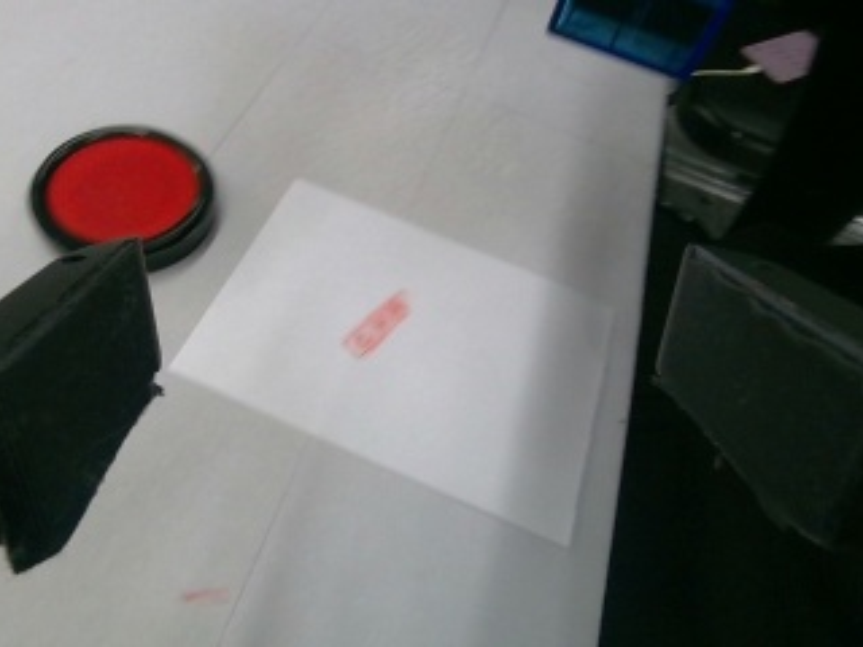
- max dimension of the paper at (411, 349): 0.149 meters
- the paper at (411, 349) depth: 0.225 meters
